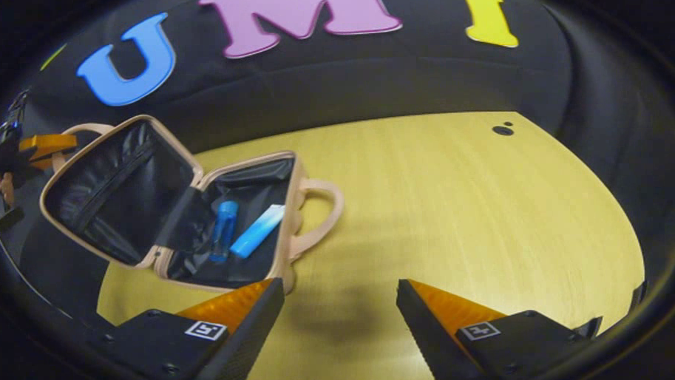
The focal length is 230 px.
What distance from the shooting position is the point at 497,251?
0.24m

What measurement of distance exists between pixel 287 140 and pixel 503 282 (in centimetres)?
58.8

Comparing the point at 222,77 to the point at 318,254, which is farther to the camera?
the point at 222,77

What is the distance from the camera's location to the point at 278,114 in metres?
0.55

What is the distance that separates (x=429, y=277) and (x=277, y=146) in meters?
0.49

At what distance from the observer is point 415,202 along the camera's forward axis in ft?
1.10

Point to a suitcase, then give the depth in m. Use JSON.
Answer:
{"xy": [170, 274], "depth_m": 0.272}

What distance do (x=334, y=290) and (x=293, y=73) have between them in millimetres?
495

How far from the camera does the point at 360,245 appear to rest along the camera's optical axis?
0.30m

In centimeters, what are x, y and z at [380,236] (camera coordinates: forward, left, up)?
(30.3, -6.0, -7.2)

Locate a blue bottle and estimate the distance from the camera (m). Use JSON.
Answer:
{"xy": [224, 229], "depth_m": 0.368}

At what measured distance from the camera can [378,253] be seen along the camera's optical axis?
0.28m

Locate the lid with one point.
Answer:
[115,189]

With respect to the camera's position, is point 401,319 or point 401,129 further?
point 401,129

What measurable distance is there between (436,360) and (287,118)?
0.62 m

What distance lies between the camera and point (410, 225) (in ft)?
1.00

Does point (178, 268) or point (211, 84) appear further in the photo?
point (211, 84)

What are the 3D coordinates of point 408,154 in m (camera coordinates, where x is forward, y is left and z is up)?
(0.428, -0.141, 0.082)

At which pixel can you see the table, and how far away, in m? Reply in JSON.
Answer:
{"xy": [452, 222], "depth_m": 0.291}

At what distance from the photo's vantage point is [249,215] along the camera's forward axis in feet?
1.30

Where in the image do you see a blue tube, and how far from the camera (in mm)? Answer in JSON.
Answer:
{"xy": [259, 229], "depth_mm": 348}

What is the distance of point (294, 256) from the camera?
0.28m
